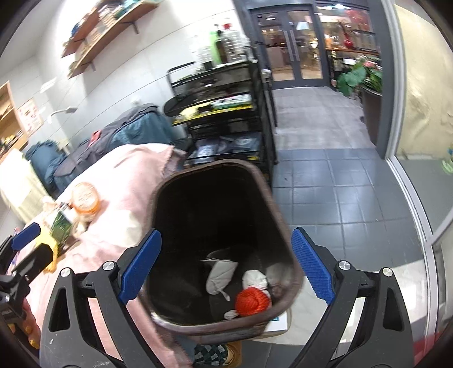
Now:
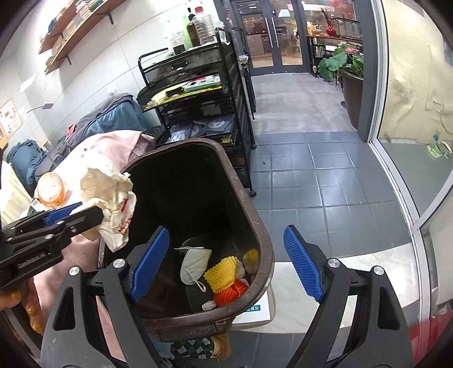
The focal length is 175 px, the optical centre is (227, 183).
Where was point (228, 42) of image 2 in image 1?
[255, 60]
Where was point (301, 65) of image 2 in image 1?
[321, 79]
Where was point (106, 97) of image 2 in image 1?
[130, 105]
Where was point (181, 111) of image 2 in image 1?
[209, 126]
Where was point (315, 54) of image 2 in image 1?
[334, 67]
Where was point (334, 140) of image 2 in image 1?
[353, 157]
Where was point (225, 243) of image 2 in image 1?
[249, 256]
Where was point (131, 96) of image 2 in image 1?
[155, 107]
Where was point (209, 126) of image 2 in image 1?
[236, 142]
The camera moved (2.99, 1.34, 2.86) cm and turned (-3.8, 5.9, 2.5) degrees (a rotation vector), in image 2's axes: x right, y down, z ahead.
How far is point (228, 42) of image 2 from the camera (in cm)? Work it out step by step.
In image 1: (255, 60)
Lens distortion: too large to triangulate
Depth by eye: about 55.5 cm
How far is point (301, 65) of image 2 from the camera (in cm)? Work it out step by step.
In image 1: (321, 79)
Lens distortion: too large to triangulate
Depth by eye: about 307.1 cm
